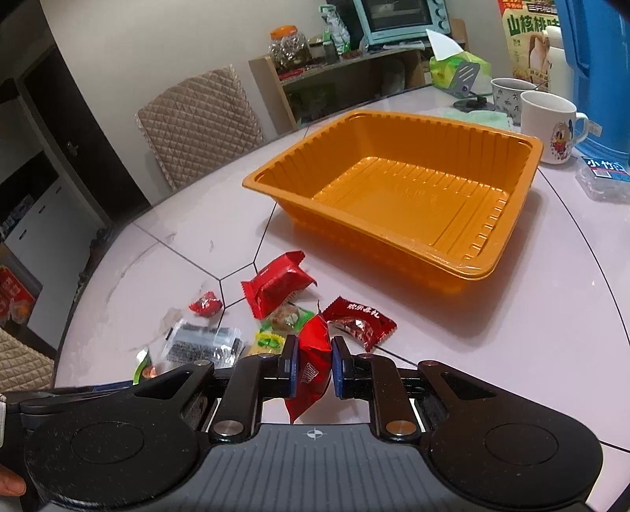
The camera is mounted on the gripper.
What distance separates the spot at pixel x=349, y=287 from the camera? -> 10.3 in
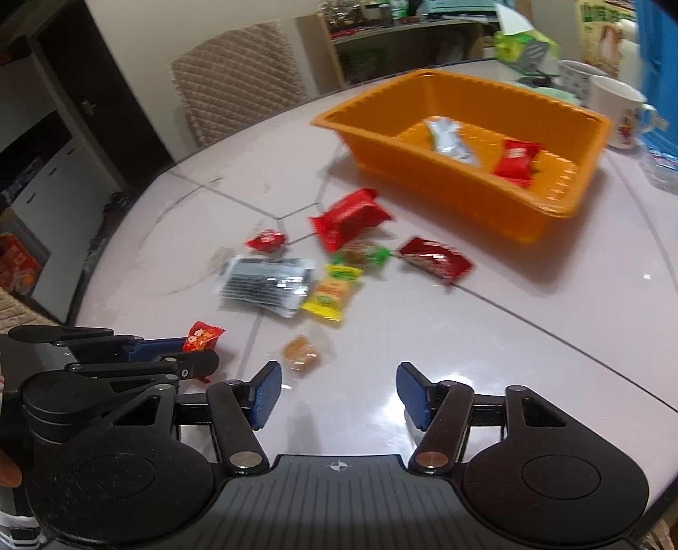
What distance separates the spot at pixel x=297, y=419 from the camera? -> 7.8 in
